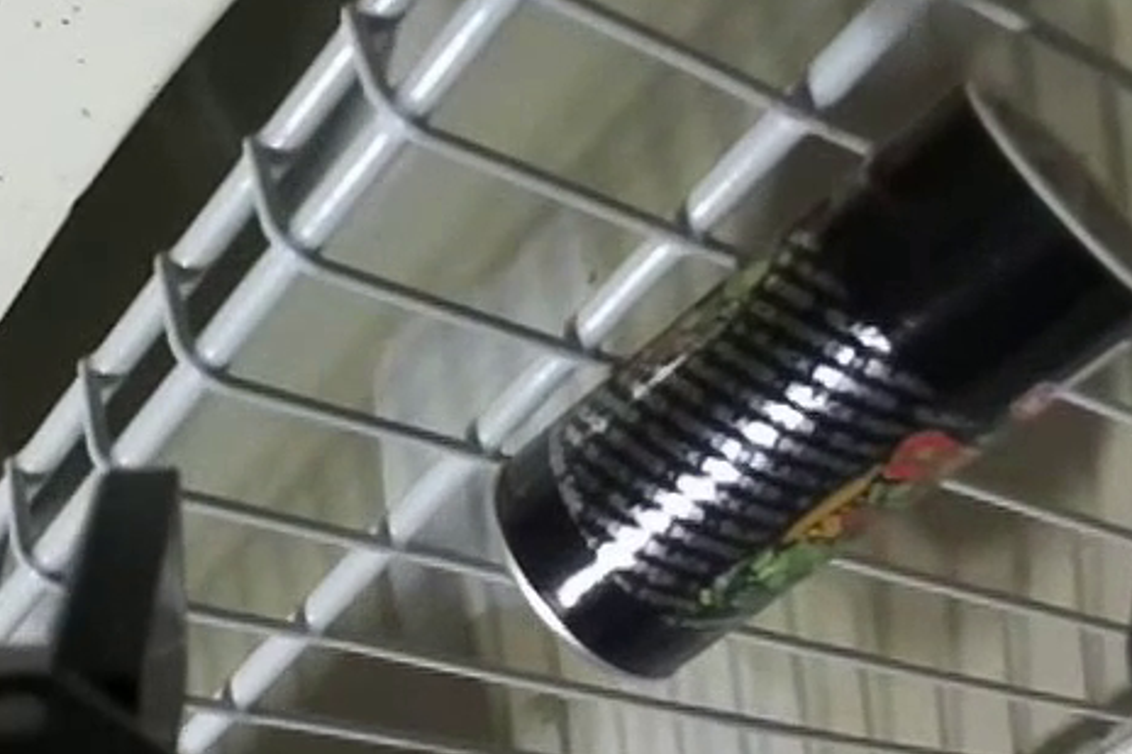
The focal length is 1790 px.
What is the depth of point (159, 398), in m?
0.260
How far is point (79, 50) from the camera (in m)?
0.497
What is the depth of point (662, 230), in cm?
25.2
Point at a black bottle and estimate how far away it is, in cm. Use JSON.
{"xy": [816, 401], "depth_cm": 23.2}
